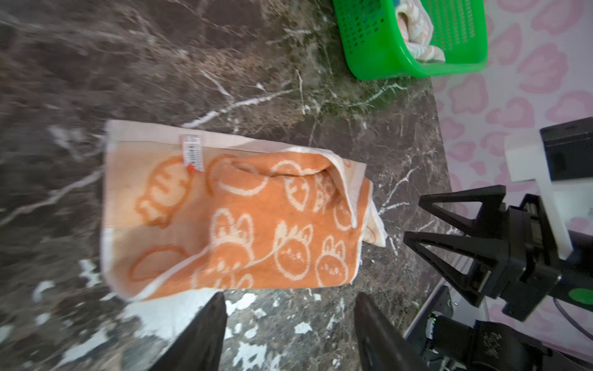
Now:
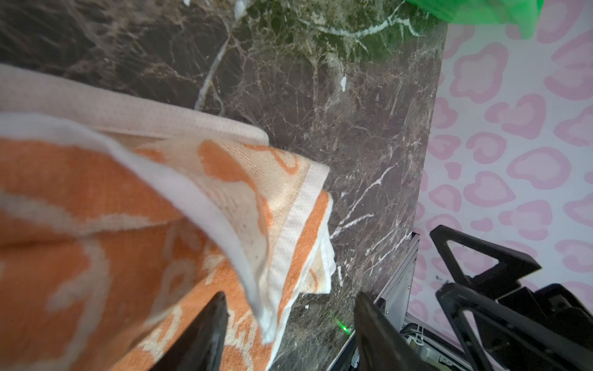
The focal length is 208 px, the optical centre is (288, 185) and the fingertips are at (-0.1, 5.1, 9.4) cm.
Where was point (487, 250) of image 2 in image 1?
[473, 198]
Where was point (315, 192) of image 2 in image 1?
[361, 175]
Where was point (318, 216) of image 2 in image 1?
[366, 190]
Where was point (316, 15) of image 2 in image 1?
[345, 101]
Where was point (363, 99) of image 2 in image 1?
[378, 130]
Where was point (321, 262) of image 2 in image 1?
[375, 224]
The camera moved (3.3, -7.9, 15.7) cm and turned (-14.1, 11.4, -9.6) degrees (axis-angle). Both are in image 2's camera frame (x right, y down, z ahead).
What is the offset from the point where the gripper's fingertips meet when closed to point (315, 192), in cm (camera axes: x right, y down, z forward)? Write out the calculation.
In image 1: (361, 175)
Lens distortion: small
Without the rotation = (361, 175) rotated by (14.1, -11.4, 9.6) degrees = (324, 133)
Parallax in y = 133 - 192 = -59 px
Pixels from centre = 133 - 185 = -52 px
Depth = (focal length * move down - pixels from centre * move ahead) / parallax = (208 * (-7.9) - (-52) * 15.7) / (-59) = (-1643.2 - (-816.4)) / (-59) = -826.8 / (-59) = 14.0 cm
Right of the camera = (x - centre x) * depth / focal length = (315 - 288) * 14.0 / 208 = 1.8 cm
Down from the camera = (y - centre y) * depth / focal length = (192 - 185) * 14.0 / 208 = 0.5 cm
Offset = (right, down, depth) - fingertips = (1.8, 0.5, 14.0) - (-0.1, 5.1, 9.4) = (1.9, -4.6, 4.6) cm
Between the fingers? no
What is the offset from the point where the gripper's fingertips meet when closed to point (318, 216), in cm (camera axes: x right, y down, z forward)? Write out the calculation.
In image 1: (366, 190)
Lens distortion: small
Without the rotation = (366, 190) rotated by (14.1, -11.4, 9.6) degrees = (325, 148)
Parallax in y = 148 - 216 = -68 px
Pixels from centre = 148 - 185 = -37 px
Depth = (focal length * move down - pixels from centre * move ahead) / parallax = (208 * (-7.9) - (-37) * 15.7) / (-68) = (-1643.2 - (-580.9)) / (-68) = -1062.3 / (-68) = 15.6 cm
Right of the camera = (x - centre x) * depth / focal length = (318 - 288) * 15.6 / 208 = 2.2 cm
Down from the camera = (y - centre y) * depth / focal length = (216 - 185) * 15.6 / 208 = 2.3 cm
Offset = (right, down, depth) - fingertips = (2.2, 2.3, 15.6) - (-0.1, 5.1, 9.4) = (2.3, -2.8, 6.2) cm
Between the fingers? no
